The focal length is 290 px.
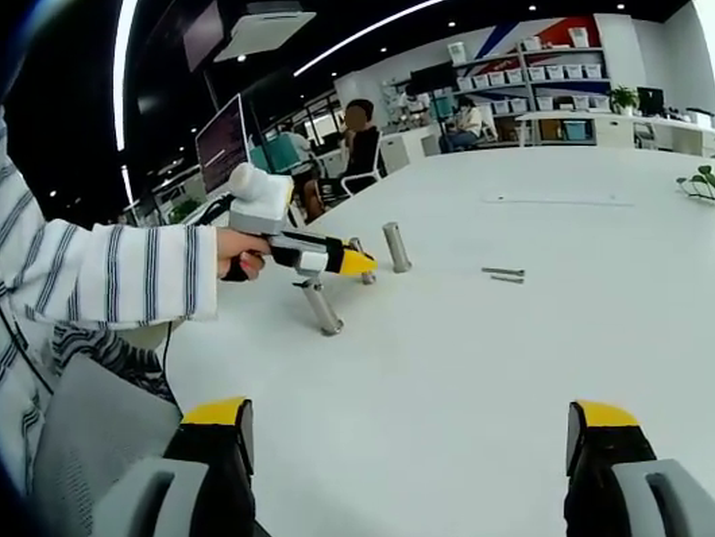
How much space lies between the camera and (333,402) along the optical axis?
0.223 metres

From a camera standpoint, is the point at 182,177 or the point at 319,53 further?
the point at 182,177

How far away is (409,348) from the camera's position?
24.8 cm

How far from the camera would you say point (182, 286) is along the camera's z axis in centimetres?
25.6

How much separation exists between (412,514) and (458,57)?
241.68 inches

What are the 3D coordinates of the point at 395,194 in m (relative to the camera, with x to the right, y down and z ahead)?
(0.098, -0.194, 0.728)

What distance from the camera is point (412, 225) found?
502 millimetres

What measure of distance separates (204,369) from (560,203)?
24.06 inches

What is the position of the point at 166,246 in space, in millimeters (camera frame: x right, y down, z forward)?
(-197, -24, 245)

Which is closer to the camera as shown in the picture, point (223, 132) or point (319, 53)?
point (223, 132)

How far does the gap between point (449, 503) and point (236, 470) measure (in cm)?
12.0

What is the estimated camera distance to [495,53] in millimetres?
3767

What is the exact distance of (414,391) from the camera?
205 millimetres

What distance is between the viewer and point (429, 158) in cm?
111.0

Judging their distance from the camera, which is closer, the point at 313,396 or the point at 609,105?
the point at 313,396

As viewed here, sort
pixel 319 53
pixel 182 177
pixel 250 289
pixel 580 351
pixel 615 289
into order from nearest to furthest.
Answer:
pixel 580 351, pixel 615 289, pixel 250 289, pixel 319 53, pixel 182 177

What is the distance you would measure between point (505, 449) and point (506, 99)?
18.667 feet

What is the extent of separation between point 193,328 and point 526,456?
0.533 metres

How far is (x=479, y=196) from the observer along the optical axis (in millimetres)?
527

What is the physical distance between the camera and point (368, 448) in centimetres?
17.4

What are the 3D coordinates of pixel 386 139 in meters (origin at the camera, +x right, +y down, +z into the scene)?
(0.343, -1.704, 3.488)

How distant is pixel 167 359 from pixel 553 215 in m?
0.679

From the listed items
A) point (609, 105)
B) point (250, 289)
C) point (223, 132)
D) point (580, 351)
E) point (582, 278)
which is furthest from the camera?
point (609, 105)
